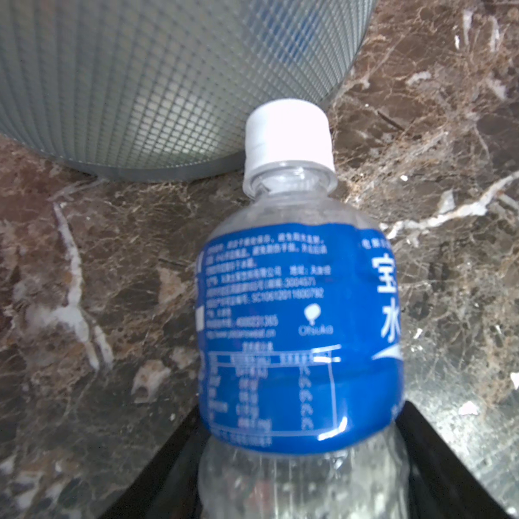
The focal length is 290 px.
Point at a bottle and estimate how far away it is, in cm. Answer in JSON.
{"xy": [298, 303], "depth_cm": 6.4}
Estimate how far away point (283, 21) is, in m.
0.08
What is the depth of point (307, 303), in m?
0.07
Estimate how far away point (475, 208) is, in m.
0.15
